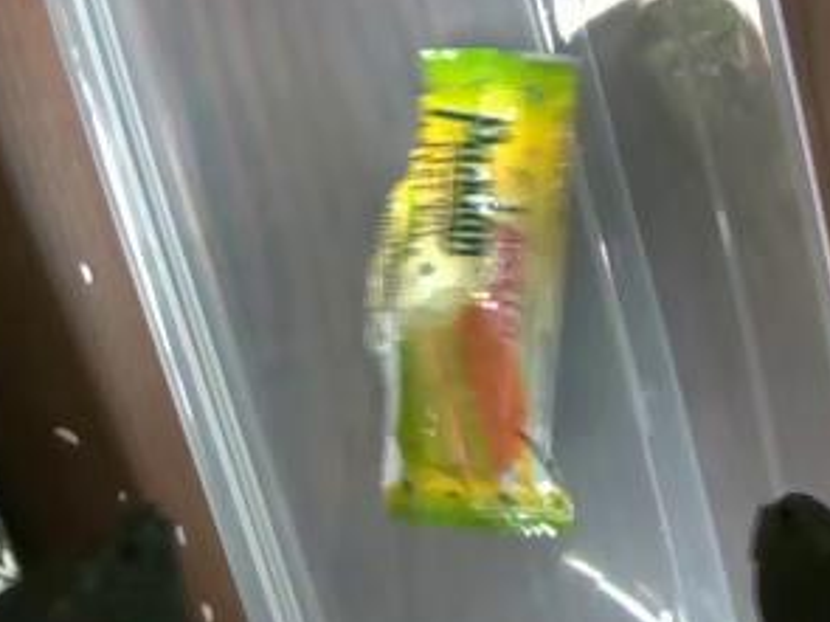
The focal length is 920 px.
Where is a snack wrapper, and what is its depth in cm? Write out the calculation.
Pixel: (468, 263)
Edge pixels: (469, 524), (475, 48)
Size in the image = √((475 − 469)² + (524 − 48)²) = 476 px
Physical size ≈ 13.1 cm
Distance = focal length × physical size / size in the image = 920 × 13.1 / 476 = 25.3 cm
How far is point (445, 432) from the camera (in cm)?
24.4
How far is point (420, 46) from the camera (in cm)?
27.2
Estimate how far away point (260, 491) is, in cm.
26.5
